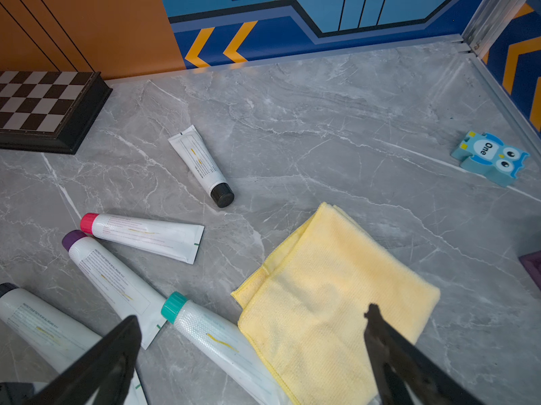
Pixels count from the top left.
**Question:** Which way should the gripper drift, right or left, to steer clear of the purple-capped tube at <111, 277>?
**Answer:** Right.

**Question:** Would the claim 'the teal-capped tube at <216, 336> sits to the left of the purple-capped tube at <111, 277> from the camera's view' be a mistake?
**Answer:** Yes.

